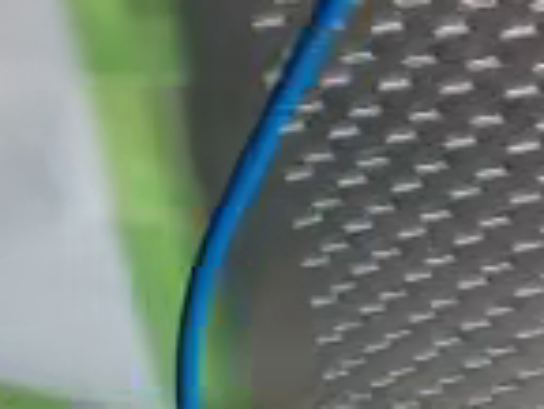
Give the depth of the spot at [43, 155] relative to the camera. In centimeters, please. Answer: 46.1 cm.
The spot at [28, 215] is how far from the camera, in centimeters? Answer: 48.3 cm.
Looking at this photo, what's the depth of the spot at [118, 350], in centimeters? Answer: 51.6 cm.
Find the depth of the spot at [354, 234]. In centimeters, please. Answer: 38.8 cm.
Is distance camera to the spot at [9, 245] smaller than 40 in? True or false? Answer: True.
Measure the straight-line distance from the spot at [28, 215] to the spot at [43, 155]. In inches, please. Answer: 1.4 in.
